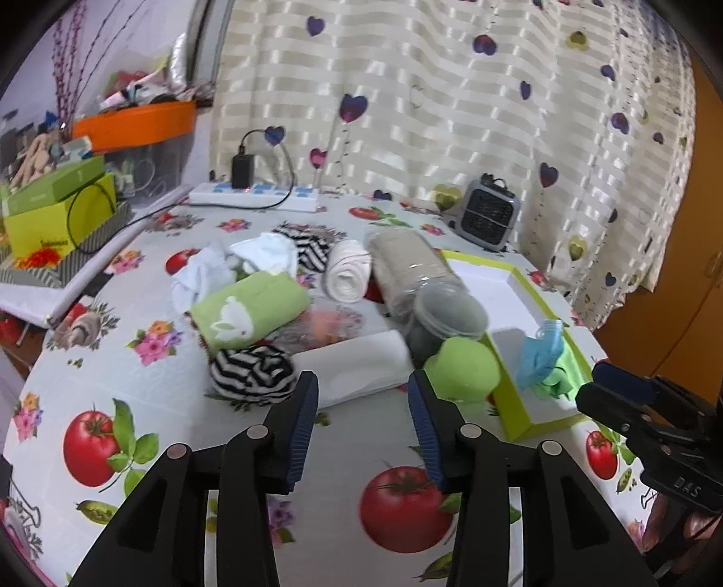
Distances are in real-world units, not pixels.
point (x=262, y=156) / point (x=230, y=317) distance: 46.9 centimeters.
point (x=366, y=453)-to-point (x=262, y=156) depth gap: 33.9 centimeters.
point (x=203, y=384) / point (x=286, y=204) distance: 37.6 centimeters.
